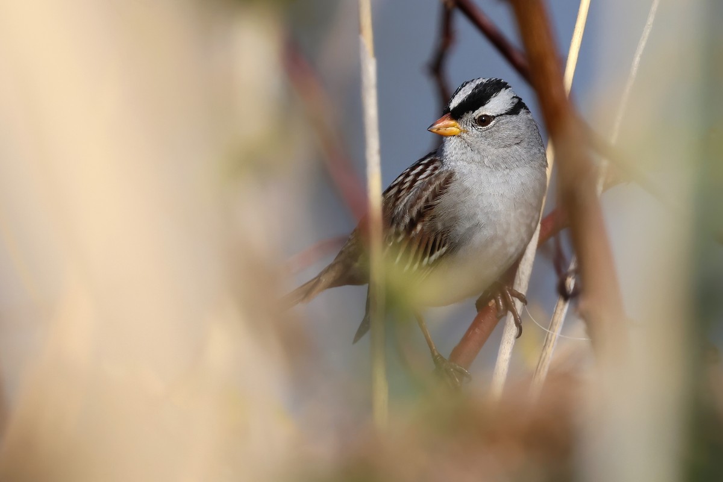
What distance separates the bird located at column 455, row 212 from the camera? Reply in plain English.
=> Measured from the camera, the bird located at column 455, row 212 is 459 millimeters away.
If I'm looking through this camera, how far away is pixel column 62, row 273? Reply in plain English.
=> The image puts pixel column 62, row 273 at a depth of 245 millimeters.
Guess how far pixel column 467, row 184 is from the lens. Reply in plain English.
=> From the lens, pixel column 467, row 184 is about 464 millimeters away.
